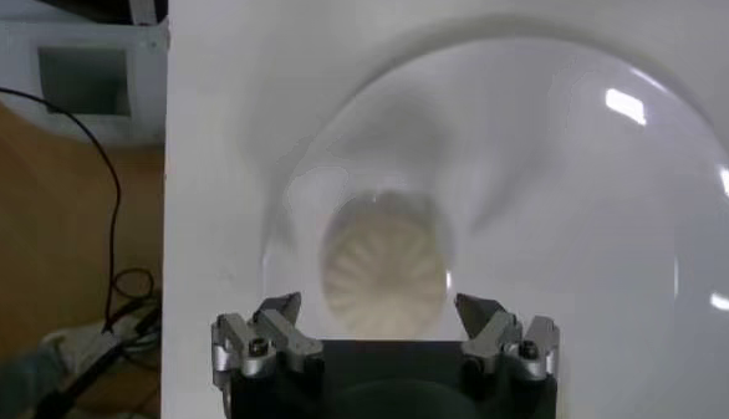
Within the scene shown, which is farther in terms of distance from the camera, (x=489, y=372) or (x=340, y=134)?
(x=340, y=134)

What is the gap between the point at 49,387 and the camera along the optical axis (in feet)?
2.991

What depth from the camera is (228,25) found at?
0.870 ft

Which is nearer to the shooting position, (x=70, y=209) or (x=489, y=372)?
(x=489, y=372)

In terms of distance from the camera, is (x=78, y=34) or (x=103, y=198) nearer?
(x=78, y=34)

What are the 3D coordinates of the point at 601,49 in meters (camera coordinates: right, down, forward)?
(0.157, -0.106, 0.269)

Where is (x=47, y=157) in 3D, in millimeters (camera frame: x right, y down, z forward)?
(-755, -124, 953)

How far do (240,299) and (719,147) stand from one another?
325 millimetres

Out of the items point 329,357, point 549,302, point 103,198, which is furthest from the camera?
point 103,198

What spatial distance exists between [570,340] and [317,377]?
215mm

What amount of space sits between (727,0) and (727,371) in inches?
9.86

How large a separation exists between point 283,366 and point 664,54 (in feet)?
1.000

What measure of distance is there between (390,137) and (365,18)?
0.082m

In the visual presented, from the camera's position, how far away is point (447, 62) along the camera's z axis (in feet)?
0.817

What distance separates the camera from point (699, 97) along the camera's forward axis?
27.2 cm

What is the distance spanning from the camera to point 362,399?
0.133 m

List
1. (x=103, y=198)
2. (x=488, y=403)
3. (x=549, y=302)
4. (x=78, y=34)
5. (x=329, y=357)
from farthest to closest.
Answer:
(x=103, y=198) → (x=78, y=34) → (x=549, y=302) → (x=329, y=357) → (x=488, y=403)

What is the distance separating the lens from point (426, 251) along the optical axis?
0.836ft

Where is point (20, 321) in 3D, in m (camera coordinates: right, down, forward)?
(-0.851, 0.277, 0.993)

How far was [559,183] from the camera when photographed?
272 mm

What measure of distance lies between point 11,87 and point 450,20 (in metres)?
0.880

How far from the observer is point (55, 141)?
94.7cm

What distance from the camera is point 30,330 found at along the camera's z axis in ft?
3.266
